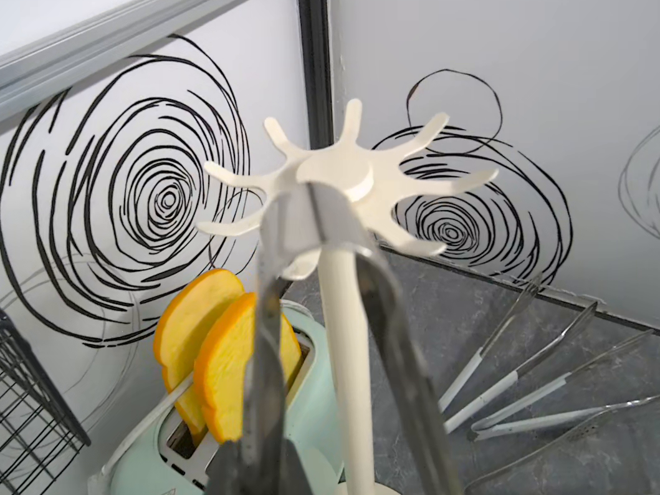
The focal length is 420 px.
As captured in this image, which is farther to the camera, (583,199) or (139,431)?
(583,199)

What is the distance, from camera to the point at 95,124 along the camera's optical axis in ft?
1.111

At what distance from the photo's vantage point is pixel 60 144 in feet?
1.031

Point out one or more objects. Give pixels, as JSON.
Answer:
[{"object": "star-shaped crown", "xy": [333, 179]}]

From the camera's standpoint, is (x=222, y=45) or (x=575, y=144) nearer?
(x=222, y=45)

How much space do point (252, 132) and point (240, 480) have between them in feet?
1.685

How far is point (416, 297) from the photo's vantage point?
0.648 metres

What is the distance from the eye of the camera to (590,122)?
0.533 m

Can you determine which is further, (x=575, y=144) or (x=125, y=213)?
(x=575, y=144)

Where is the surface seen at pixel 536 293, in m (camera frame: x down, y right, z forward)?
(0.057, 0.278, 0.650)

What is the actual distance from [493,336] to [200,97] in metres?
0.459

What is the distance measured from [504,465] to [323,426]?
0.721 ft

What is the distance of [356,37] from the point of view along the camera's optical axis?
58.6 centimetres

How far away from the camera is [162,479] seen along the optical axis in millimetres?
309

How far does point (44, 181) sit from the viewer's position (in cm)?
31.1

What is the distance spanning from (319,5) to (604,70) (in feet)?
1.097

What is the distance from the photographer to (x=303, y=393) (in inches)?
14.05

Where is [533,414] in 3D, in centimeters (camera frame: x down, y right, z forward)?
(17.0, 21.7, 52.5)
